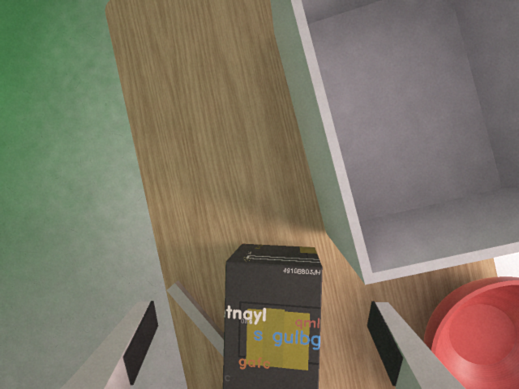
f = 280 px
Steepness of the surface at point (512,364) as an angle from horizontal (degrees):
29 deg
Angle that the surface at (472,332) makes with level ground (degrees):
0 deg
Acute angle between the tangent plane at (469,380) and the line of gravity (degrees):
55 deg
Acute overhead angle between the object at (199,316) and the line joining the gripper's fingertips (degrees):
48 deg
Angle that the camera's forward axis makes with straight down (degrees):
7 deg
